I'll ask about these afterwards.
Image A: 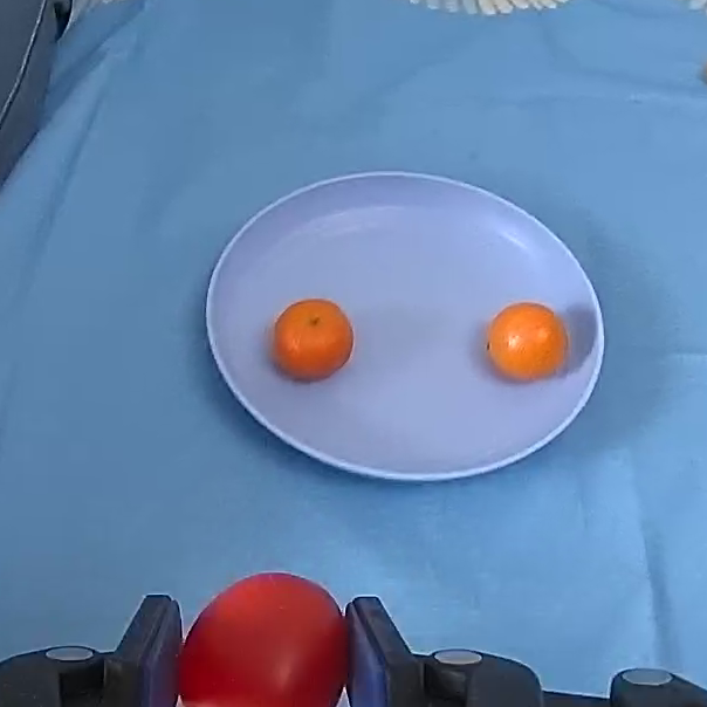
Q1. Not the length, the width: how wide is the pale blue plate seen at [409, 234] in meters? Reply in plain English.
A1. It measures about 0.20 metres.

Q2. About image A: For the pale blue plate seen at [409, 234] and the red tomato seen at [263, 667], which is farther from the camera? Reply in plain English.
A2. The pale blue plate, it's more distant.

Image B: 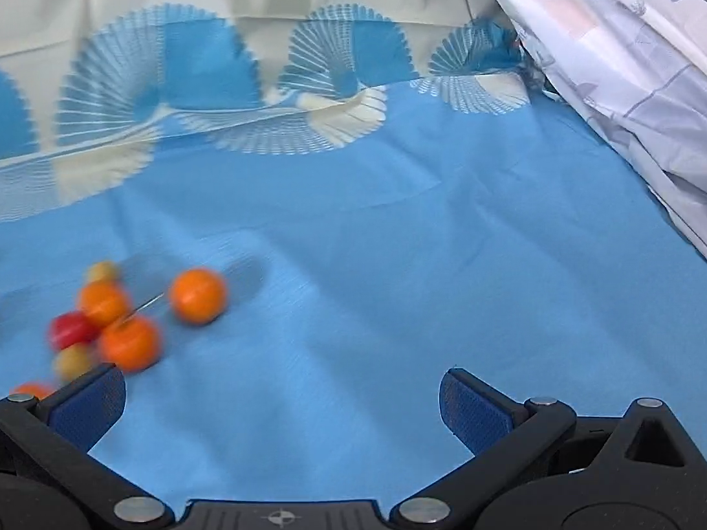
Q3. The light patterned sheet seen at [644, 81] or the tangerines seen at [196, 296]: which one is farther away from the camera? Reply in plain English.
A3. That would be the light patterned sheet.

